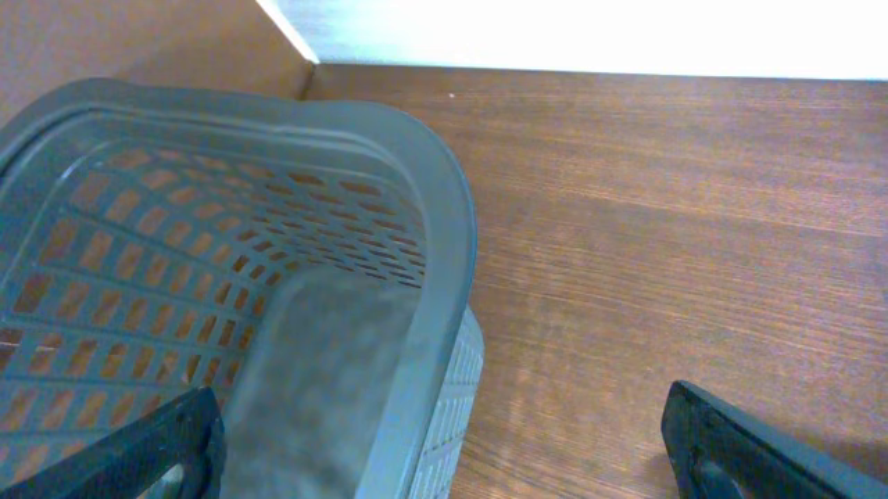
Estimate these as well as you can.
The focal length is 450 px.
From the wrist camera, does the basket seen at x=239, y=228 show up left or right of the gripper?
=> Left
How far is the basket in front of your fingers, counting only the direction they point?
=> Approximately 280 mm
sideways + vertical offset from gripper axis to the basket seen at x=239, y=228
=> Left 176 mm / down 78 mm
